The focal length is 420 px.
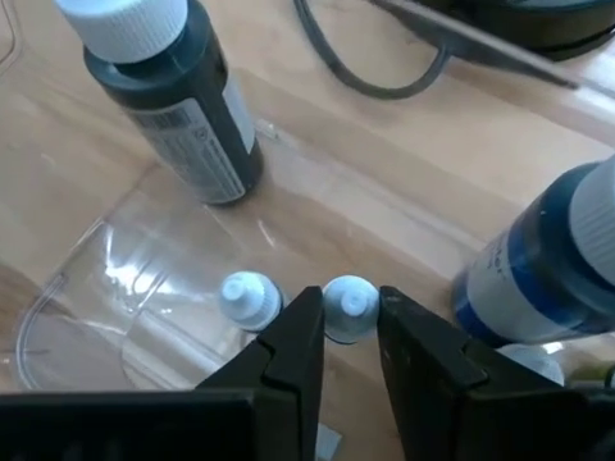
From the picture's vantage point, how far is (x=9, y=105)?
0.688ft

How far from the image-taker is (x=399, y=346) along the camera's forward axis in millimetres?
84

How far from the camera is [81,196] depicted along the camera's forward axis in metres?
0.19

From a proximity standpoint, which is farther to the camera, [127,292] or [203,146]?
[127,292]

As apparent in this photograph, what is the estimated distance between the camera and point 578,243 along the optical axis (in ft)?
0.27

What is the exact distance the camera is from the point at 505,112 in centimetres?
18.4

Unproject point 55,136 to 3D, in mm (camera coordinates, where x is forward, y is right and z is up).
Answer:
(201, -122, 46)

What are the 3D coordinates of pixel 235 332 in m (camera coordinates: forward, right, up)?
(0.164, -0.029, -0.040)

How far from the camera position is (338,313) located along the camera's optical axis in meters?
0.10

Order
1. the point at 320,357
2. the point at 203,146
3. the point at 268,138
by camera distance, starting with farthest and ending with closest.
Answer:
the point at 268,138, the point at 203,146, the point at 320,357

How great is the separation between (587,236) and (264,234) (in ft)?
0.40

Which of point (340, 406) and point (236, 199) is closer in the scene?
point (340, 406)

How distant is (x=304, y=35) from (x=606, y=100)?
0.471 feet

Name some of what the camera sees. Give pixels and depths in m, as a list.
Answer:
- small white-capped food coloring bottle (349,307): 0.099 m

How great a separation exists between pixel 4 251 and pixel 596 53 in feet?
0.93

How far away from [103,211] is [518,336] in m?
0.17

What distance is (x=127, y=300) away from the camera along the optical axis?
172mm

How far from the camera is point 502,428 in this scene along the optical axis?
0.05 m
